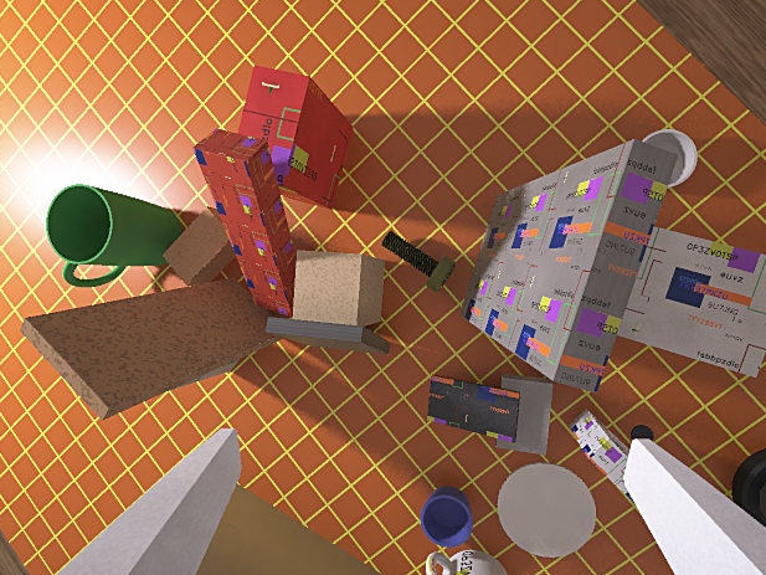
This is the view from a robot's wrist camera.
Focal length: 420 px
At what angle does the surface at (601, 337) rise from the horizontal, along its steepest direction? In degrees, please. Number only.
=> 18
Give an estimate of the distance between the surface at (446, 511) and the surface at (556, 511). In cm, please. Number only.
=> 11.7
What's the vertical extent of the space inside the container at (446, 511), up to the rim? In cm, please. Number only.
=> 2.6
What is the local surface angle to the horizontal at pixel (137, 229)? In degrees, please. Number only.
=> 89
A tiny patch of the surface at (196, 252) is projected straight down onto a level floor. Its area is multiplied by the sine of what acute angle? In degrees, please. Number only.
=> 90
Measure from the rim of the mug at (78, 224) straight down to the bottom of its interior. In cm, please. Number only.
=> 10.0
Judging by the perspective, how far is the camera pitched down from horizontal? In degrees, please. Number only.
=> 75
